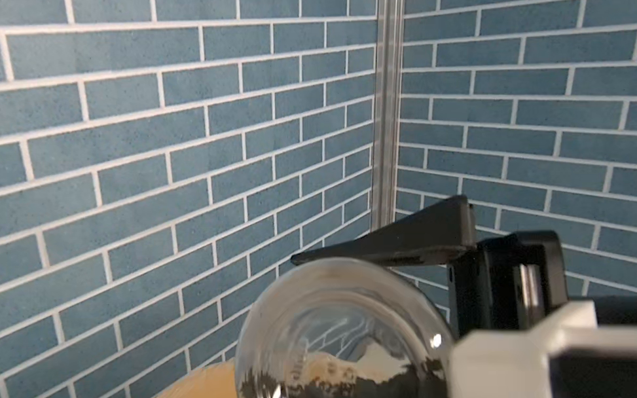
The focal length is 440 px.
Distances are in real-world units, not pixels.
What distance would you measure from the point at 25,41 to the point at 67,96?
2.22 inches

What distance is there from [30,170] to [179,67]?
0.198m

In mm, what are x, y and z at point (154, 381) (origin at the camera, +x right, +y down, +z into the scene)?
(-212, 221, 532)

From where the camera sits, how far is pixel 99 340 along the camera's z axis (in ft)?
1.483

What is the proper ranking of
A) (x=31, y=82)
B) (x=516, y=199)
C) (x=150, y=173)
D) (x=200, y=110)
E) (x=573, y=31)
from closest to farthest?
(x=31, y=82) → (x=150, y=173) → (x=200, y=110) → (x=573, y=31) → (x=516, y=199)

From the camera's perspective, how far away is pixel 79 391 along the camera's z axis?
44.0 centimetres

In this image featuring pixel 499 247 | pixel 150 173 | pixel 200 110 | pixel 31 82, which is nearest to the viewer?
pixel 499 247

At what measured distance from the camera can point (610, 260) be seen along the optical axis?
757 millimetres

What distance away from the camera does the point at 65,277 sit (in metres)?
0.406

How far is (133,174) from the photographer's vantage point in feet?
1.490

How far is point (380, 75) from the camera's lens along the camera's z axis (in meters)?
0.859

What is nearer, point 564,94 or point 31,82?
point 31,82

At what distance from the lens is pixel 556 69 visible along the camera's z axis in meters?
0.737

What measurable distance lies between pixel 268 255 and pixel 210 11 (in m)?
0.345

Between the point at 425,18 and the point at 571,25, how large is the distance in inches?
8.20

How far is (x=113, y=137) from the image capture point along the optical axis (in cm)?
42.6

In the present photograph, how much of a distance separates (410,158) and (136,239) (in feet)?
1.877

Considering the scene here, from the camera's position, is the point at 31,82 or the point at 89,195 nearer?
the point at 31,82

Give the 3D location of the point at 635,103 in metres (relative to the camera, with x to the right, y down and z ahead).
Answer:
(0.407, -0.119, 0.699)

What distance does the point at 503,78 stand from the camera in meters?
0.778

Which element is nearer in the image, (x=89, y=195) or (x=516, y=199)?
(x=89, y=195)

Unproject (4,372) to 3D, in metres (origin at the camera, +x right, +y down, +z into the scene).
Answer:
(-0.301, 0.157, 0.367)

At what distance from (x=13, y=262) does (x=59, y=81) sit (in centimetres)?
16.4
